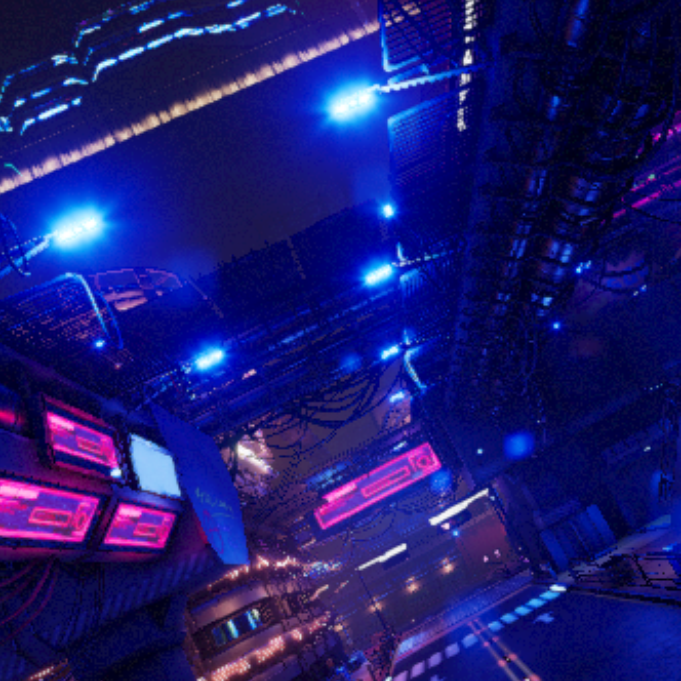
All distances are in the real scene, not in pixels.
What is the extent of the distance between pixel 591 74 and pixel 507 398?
25.1 meters

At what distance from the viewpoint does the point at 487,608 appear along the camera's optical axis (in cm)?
4275

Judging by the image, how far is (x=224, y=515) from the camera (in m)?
24.6

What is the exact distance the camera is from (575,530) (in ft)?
125

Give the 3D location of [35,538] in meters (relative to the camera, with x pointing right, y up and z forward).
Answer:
(-6.25, -4.22, 14.31)

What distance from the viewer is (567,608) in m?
26.7

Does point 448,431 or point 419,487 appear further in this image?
point 419,487

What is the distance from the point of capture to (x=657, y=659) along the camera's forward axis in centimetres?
1415

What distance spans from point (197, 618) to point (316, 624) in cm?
999

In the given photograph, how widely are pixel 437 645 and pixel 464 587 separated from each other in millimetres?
38684

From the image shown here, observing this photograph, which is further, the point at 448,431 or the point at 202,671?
the point at 448,431

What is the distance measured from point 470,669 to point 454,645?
975cm

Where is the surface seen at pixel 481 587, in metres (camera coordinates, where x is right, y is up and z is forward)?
(14.23, -24.96, 62.61)

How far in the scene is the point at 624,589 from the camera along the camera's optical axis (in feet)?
75.1

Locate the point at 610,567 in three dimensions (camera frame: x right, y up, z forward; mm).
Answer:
(10666, -8979, 24043)

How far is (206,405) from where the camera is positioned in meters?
32.8

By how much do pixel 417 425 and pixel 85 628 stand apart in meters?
41.2

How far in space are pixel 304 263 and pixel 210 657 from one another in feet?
70.1

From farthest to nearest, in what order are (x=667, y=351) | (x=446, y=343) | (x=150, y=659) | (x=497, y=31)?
(x=667, y=351), (x=446, y=343), (x=150, y=659), (x=497, y=31)

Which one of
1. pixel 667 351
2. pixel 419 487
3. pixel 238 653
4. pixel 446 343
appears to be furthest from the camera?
pixel 419 487

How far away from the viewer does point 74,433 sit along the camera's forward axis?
50.7 feet

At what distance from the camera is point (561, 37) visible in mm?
12469

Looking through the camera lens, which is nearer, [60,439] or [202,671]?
[60,439]
